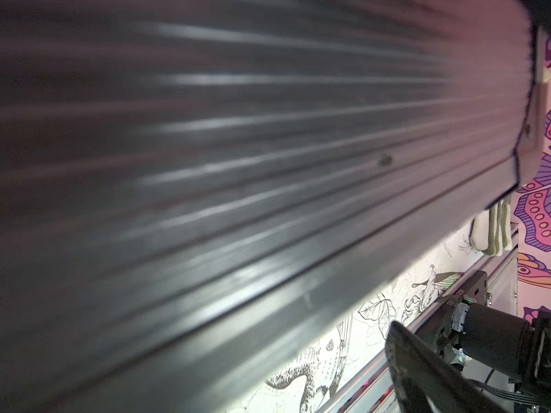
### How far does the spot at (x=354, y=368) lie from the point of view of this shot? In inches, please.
8.1

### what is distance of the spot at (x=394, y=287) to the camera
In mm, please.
231

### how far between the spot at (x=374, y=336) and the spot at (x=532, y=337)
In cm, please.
18.1

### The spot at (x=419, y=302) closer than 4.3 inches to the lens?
No.

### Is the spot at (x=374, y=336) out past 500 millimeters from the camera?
No.

